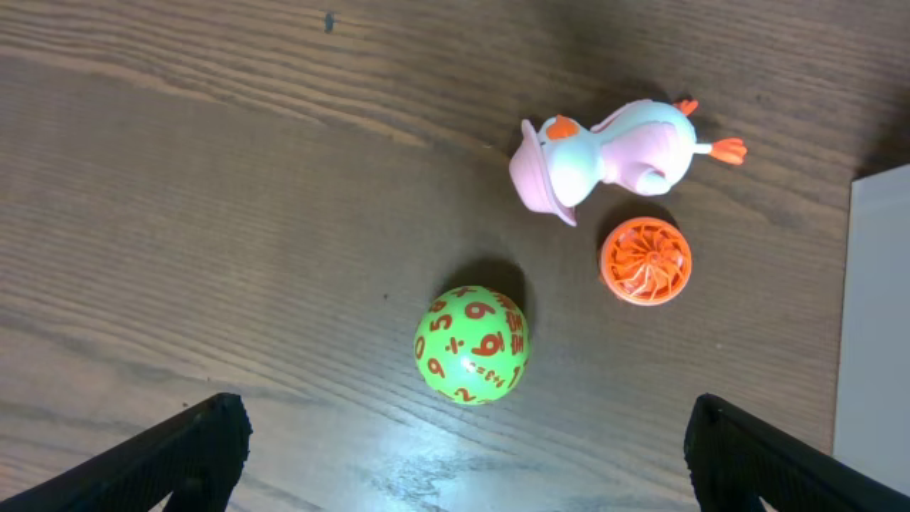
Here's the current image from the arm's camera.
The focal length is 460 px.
[request] Suppose a robot must pull the orange toy, not push it, so it ends up further off-centre in the image. Which side of the orange toy should the gripper hold, right or left?
[reply] right
[request] Where would the orange toy land, bottom or top, once the image is given a quarter-turn clockwise?
[reply] bottom
[request] If paint floods the photo upward from the bottom, does the green ball stay clear of it longer than the orange toy?
[reply] no
